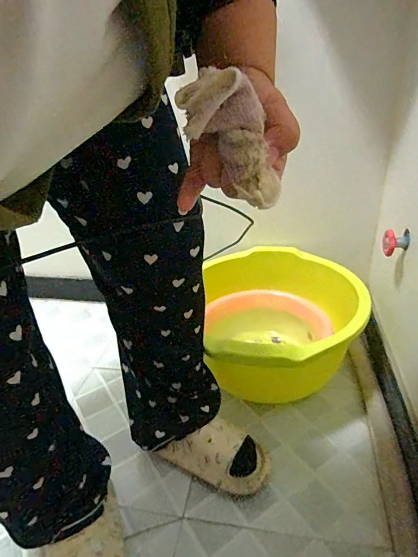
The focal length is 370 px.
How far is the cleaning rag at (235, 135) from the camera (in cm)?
23.0
